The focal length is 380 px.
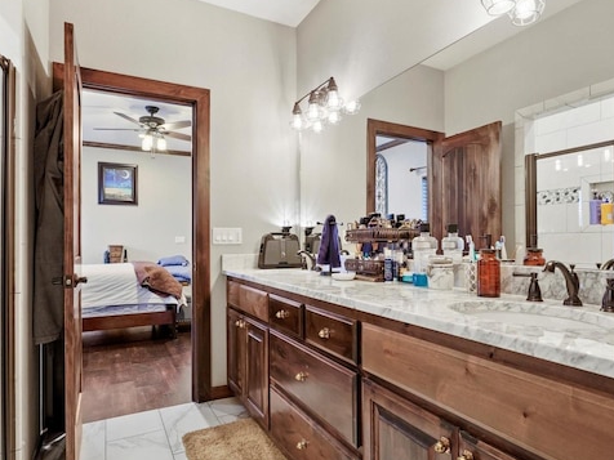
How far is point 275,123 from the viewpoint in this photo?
2.97 meters

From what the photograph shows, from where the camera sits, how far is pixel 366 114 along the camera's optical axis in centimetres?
228

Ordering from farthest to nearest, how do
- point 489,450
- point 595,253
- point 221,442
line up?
1. point 221,442
2. point 595,253
3. point 489,450

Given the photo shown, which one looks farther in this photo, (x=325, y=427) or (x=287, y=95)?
(x=287, y=95)

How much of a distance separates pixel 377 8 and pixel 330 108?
633mm

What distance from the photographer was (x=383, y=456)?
1.14 metres

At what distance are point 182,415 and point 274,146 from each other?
199 cm

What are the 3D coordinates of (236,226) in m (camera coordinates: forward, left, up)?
(2.78, 0.52, 0.03)

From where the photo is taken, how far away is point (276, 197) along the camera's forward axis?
116 inches

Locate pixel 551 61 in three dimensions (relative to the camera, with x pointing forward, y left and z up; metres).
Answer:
(1.34, -0.86, 0.60)

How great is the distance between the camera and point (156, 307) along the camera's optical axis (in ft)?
13.4

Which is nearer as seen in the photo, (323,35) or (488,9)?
(488,9)

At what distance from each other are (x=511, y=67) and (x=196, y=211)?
202 cm

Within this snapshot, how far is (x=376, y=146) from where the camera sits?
2213mm

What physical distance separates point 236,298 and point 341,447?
1320mm

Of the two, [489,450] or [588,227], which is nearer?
[489,450]

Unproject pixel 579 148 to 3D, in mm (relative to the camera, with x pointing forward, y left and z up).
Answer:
(1251, -903, 268)

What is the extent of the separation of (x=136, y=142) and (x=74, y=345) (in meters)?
5.23

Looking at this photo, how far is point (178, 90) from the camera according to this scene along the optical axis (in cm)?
263

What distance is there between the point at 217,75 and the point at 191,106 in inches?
11.7

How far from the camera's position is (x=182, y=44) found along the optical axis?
268cm

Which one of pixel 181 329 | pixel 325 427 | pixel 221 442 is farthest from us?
pixel 181 329

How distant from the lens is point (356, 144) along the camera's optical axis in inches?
94.0
